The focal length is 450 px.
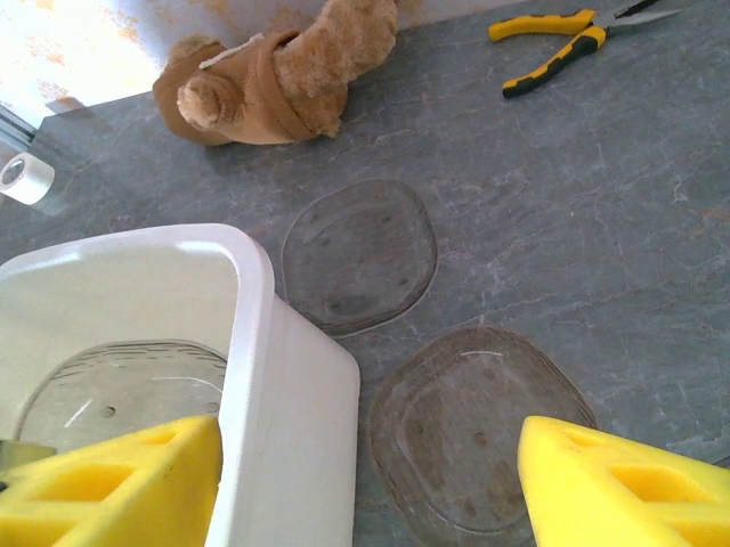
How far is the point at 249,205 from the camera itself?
0.483 metres

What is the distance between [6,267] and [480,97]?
40.4 cm

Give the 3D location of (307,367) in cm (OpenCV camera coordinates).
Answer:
(-3.6, 5.7, 26.1)

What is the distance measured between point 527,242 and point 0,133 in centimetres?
86.3

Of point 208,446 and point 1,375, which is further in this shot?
point 1,375

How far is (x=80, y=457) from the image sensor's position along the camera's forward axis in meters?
0.072

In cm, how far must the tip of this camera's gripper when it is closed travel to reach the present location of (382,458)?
25.7

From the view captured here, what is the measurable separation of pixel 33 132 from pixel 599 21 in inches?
34.61

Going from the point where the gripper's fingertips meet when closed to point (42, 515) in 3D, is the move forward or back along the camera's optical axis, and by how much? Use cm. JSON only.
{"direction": "back", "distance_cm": 3.6}

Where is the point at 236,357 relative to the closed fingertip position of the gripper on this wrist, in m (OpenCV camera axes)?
(-0.059, 0.003, 0.103)

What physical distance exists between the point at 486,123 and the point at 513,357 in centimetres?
21.7

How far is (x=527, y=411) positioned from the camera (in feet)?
1.000

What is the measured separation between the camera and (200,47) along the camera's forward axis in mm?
460

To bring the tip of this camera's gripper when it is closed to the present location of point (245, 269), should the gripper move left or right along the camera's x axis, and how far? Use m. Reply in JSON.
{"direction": "left", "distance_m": 0.059}

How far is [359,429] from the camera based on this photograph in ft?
1.126

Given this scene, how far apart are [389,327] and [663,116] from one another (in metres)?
0.276

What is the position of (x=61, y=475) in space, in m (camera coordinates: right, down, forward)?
(-0.047, 0.032, 0.068)

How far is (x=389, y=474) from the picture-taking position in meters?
0.322

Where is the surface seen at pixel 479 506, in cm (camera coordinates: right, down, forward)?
(7.3, 15.7, 29.3)

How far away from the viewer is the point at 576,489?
2.76 inches

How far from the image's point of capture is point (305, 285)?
0.415 meters

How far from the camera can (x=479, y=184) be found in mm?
389

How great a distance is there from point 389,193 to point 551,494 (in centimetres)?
36.0

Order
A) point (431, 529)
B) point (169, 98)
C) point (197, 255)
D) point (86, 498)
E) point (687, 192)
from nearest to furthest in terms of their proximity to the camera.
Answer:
1. point (86, 498)
2. point (197, 255)
3. point (431, 529)
4. point (687, 192)
5. point (169, 98)

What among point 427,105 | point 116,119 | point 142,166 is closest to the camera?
point 427,105

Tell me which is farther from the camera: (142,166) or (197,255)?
(142,166)

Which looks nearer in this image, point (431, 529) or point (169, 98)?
point (431, 529)
